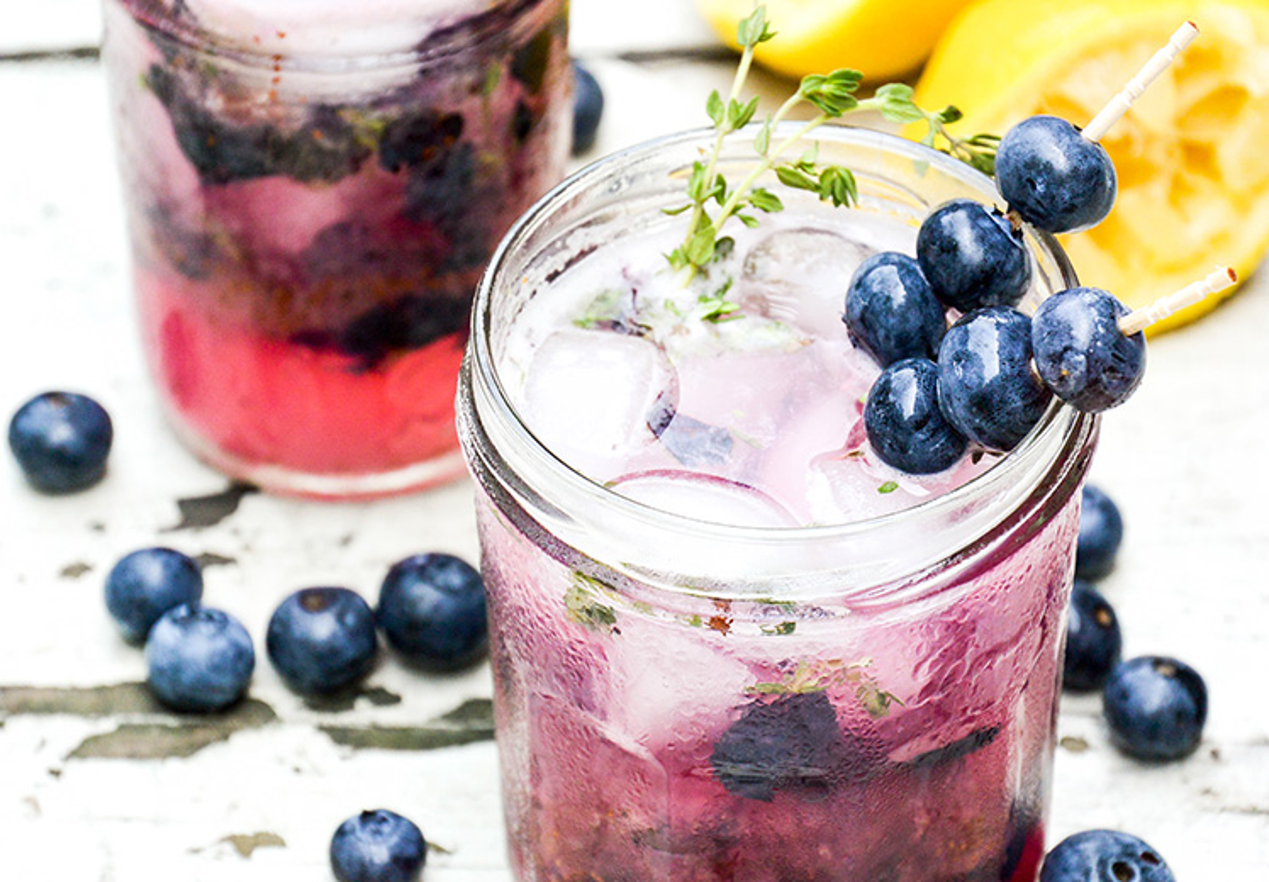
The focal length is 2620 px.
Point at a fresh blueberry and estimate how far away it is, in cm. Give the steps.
Location: (991, 379)
Endpoints: (983, 309), (1000, 450)
Size in pixels = sqrt((1000 - 983)^2 + (450 - 309)^2) = 142 px
True size: about 1.6 cm
Distance = focal length * true size / size in pixels = 2620 * 1.6 / 142 = 29.5 cm
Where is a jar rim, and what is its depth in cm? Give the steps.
Location: (771, 536)
Endpoints: (470, 353), (1091, 419)
Size in pixels = sqrt((1091 - 470)^2 + (419 - 353)^2) = 624 px
True size: about 7.4 cm
Distance = focal length * true size / size in pixels = 2620 * 7.4 / 624 = 31.1 cm
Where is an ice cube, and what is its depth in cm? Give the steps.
Location: (704, 497)
Endpoints: (614, 480), (793, 516)
Size in pixels = sqrt((793 - 614)^2 + (516 - 480)^2) = 183 px
True size: about 2.2 cm
Distance = focal length * true size / size in pixels = 2620 * 2.2 / 183 = 31.5 cm
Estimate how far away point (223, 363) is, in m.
0.44
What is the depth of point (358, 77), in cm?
39.3
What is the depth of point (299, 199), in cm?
40.7
